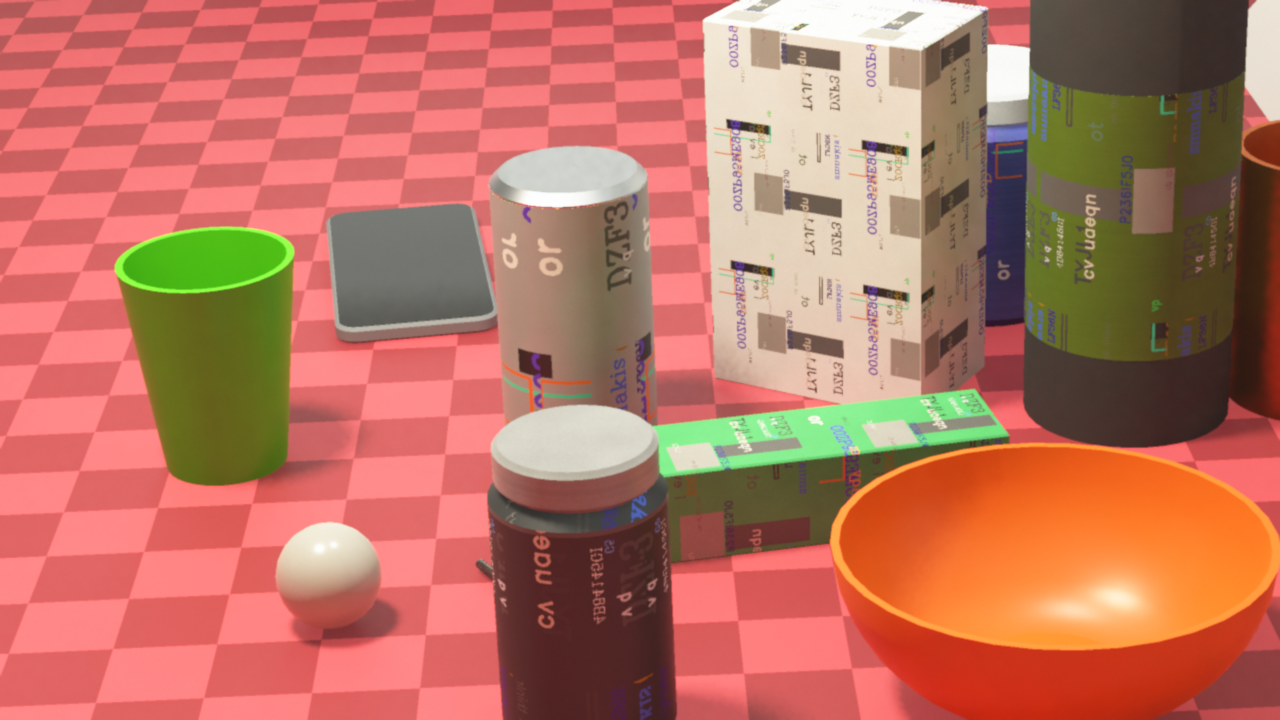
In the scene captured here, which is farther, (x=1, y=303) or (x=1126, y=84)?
(x=1, y=303)

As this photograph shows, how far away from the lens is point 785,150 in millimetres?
1159

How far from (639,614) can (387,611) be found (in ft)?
0.53

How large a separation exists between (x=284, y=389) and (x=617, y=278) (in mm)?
151

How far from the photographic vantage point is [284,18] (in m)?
1.78

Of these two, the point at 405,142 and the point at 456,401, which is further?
the point at 405,142

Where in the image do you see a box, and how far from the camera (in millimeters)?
[847,195], 1151 millimeters

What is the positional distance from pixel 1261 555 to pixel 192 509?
44.0cm

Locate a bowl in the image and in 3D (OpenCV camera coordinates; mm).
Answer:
[1054, 580], at (154, 82, 1010)

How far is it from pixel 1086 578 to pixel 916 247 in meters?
0.19

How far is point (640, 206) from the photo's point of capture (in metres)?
1.12

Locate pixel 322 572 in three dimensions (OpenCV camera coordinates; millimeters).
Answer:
(-117, 79, 1005)

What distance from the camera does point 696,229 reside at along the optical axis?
4.587 ft

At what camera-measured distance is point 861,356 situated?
117.8 centimetres

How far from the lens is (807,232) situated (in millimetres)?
1169

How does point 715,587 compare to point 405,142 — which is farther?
point 405,142

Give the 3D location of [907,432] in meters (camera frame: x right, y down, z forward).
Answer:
(0.106, 0.029, 1.074)

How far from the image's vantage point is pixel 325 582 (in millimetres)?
1004

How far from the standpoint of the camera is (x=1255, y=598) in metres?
0.90
